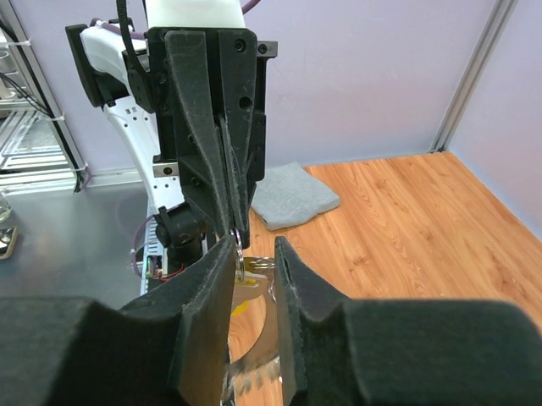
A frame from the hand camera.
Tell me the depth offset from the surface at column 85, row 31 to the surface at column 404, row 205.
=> 35.5 cm
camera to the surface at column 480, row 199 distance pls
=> 82.1 cm
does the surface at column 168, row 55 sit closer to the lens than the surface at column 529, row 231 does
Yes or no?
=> yes
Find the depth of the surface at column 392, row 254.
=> 69.0 cm
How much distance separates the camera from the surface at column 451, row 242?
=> 71.8 cm
